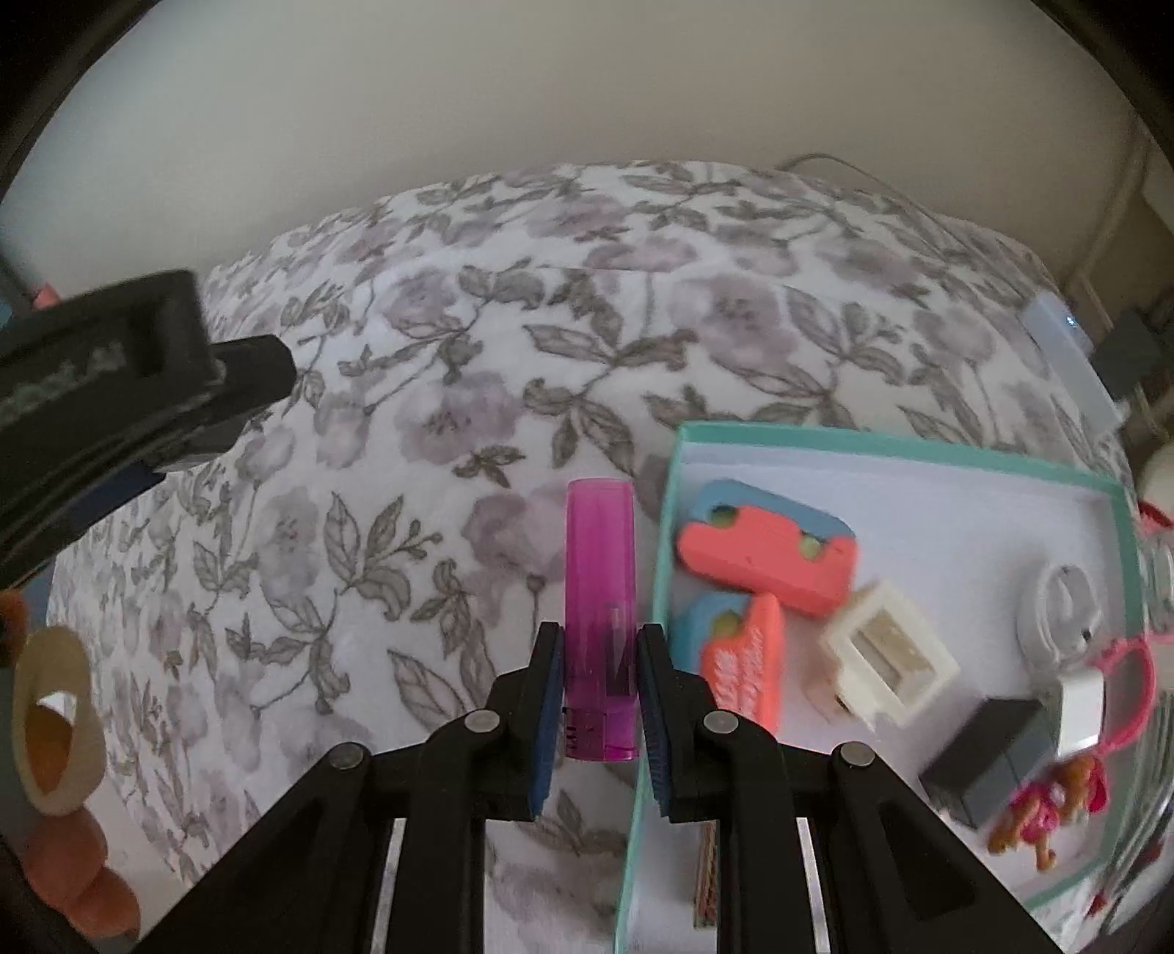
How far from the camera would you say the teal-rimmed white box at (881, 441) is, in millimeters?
Approx. 163 mm
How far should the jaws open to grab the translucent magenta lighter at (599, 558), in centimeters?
Approx. 2.0 cm
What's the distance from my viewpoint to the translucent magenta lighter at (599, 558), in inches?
Approx. 4.9 in
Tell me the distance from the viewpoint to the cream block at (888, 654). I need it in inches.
Approx. 5.3 in
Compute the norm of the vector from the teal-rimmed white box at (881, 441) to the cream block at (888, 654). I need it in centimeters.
Approx. 8.8 cm
